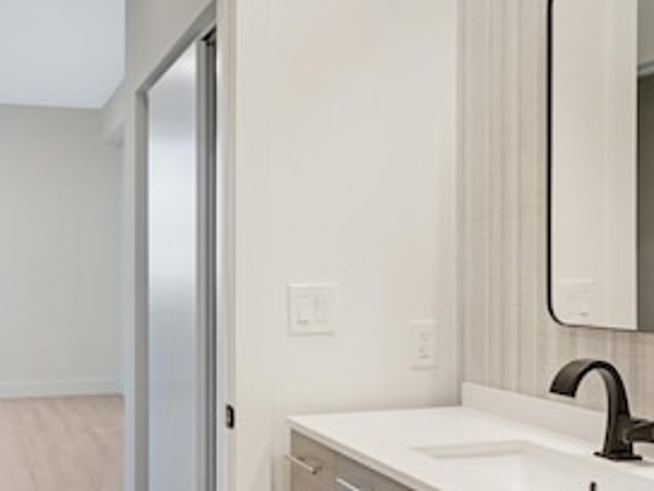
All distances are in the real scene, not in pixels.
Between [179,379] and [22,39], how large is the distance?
3563mm

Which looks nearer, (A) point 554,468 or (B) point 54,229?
(A) point 554,468

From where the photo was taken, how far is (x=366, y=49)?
2.19 metres

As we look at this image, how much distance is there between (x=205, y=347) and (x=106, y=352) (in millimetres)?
5552

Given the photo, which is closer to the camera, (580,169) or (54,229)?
(580,169)

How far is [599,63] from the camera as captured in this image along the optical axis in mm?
1857

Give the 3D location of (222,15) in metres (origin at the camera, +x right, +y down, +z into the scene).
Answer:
(-0.27, -0.58, 2.11)

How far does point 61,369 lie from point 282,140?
651 cm

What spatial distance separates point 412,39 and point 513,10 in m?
0.27

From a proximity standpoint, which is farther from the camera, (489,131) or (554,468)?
(489,131)

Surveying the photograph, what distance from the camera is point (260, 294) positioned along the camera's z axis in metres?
2.05

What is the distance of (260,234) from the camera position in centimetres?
205

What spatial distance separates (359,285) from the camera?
2169mm

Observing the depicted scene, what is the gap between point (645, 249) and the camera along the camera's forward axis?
68.6 inches

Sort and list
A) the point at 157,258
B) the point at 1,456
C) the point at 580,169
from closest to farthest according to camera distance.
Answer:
the point at 580,169 < the point at 157,258 < the point at 1,456

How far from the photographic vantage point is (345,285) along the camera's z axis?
2.15 meters

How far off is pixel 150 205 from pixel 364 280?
5.87ft

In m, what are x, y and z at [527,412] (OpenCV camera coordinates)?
(0.47, 0.40, 2.01)

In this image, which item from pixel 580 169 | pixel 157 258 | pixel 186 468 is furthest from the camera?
pixel 157 258

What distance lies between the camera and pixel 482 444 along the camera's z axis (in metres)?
1.83

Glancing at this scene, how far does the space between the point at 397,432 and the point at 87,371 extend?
22.0ft

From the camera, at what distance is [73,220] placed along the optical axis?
796cm

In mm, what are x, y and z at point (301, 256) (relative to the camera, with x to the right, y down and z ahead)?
(-69, 29, 2105)
